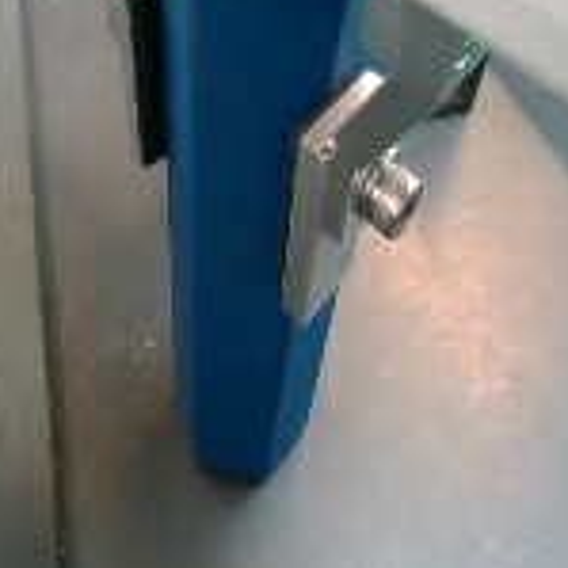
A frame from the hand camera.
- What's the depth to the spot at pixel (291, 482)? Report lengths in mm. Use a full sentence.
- Measured from the camera, the spot at pixel (291, 482) is 212 millimetres away.
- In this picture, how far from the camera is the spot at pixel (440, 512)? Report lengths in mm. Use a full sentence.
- Along the camera's viewing axis, the spot at pixel (440, 512) is 213 millimetres out.
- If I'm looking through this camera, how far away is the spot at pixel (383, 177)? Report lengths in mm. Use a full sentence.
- The camera depth at the spot at pixel (383, 177) is 126 millimetres.
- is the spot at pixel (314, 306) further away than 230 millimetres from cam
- nope
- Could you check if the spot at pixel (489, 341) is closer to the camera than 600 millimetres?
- yep
